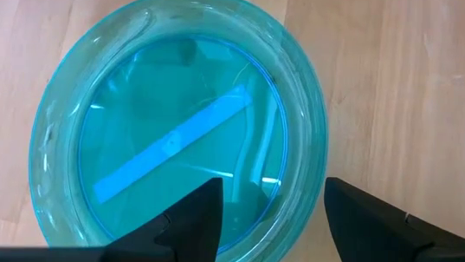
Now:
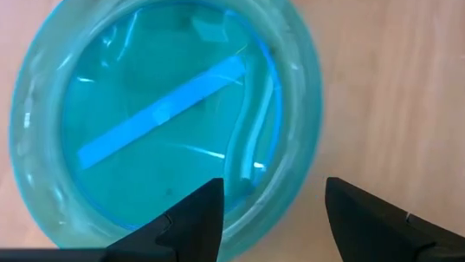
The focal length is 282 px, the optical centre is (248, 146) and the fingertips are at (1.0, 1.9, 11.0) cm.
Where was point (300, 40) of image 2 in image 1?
[300, 67]
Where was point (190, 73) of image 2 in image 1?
[196, 105]
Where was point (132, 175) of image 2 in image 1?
[147, 206]
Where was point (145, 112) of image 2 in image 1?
[155, 145]
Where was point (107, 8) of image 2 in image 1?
[114, 51]
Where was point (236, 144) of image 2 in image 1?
[244, 166]
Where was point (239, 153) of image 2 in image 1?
[247, 173]
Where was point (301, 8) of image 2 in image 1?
[299, 37]
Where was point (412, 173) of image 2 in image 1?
[417, 186]
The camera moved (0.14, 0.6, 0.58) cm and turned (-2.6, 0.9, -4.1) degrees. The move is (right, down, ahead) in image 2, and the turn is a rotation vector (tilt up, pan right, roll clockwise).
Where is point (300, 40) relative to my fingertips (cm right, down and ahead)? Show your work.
Match in image 1: (300, 67)
Lens distortion: small
Corrected for the turn = (300, 67) rotated by (2.6, -0.9, 4.1) degrees = (302, 57)
Parallax in y = 57 - 40 = 17 px
Pixels from centre = 57 - 146 = -89 px
Depth = (focal length · move down - pixels from centre · move ahead) / parallax = (282 · 0.6 - (-89) · 0.58) / 17 = (169.2 - (-51.62)) / 17 = 220.82 / 17 = 13.0 cm
Right of the camera = (x - centre x) · depth / focal length = (300 - 248) · 13.0 / 282 = 2.4 cm
Down from the camera = (y - centre y) · depth / focal length = (40 - 146) · 13.0 / 282 = -4.9 cm
Offset = (right, down, depth) - fingertips = (2.4, -4.9, 13.0) - (1.0, 1.9, 11.0) = (1.4, -6.8, 2.0) cm
Between the fingers? no
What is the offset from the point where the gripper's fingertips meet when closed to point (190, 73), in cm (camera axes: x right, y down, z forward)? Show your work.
Match in image 1: (196, 105)
Lens distortion: small
Corrected for the turn = (196, 105) rotated by (2.6, -0.9, 4.1) degrees = (195, 88)
Parallax in y = 88 - 73 = 15 px
Pixels from centre = 88 - 146 = -58 px
Depth = (focal length · move down - pixels from centre · move ahead) / parallax = (282 · 0.6 - (-58) · 0.58) / 15 = (169.2 - (-33.64)) / 15 = 202.84 / 15 = 13.5 cm
Right of the camera = (x - centre x) · depth / focal length = (190 - 248) · 13.5 / 282 = -2.8 cm
Down from the camera = (y - centre y) · depth / focal length = (73 - 146) · 13.5 / 282 = -3.5 cm
Offset = (right, down, depth) - fingertips = (-2.8, -3.5, 13.5) - (1.0, 1.9, 11.0) = (-3.8, -5.4, 2.5) cm
Between the fingers? no
